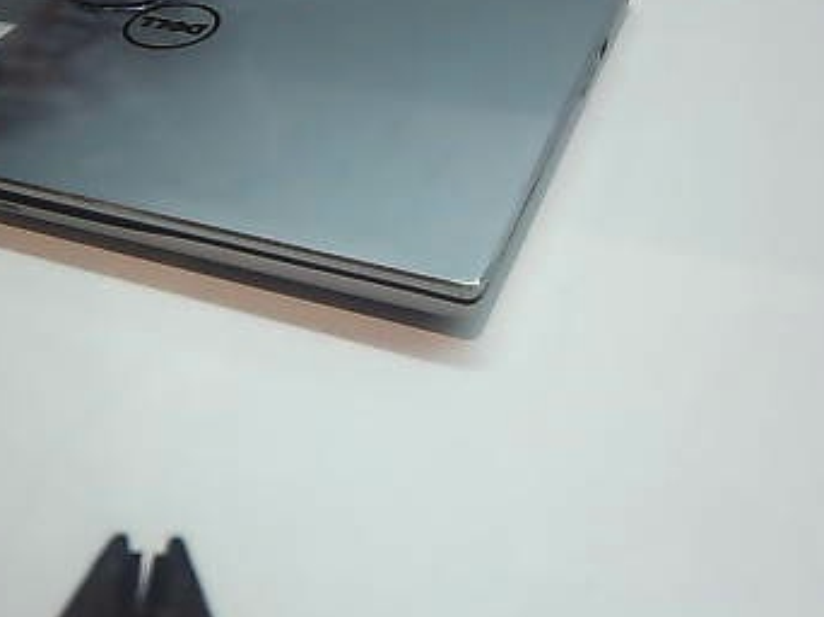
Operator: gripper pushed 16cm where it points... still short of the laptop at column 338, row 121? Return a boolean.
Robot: true
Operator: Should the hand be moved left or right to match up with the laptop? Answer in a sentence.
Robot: The lateral correction needed for the laptop is to the right.
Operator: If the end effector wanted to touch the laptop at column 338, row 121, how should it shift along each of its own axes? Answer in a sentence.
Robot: In the end effector's own frame, reaching the laptop at column 338, row 121 takes a move of 3.3cm to the right, 10.2cm down and 26.0cm forward.
